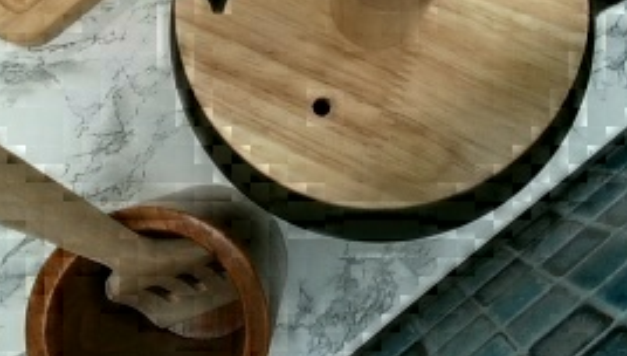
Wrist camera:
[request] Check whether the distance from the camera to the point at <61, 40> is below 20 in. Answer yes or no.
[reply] Yes
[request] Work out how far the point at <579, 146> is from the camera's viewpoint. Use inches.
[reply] 16.5 in
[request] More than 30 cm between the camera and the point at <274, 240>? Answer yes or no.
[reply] Yes
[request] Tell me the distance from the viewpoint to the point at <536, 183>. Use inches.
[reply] 16.6 in
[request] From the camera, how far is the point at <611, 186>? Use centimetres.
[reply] 38.4 cm
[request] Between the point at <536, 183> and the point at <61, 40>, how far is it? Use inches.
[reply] 11.2 in
